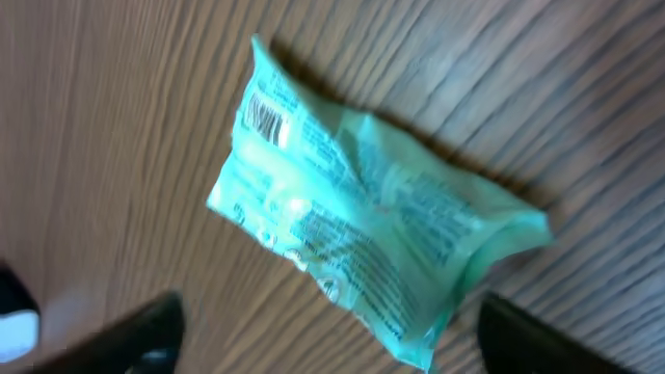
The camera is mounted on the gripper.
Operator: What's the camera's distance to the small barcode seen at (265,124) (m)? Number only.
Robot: 0.126
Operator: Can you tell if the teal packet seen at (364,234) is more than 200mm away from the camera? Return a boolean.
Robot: False
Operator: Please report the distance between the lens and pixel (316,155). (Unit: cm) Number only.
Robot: 11.9
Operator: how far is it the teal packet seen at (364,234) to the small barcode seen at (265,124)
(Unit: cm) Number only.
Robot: 5.5
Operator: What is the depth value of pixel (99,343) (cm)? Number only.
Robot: 6.4
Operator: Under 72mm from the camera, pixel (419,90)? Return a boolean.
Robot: False
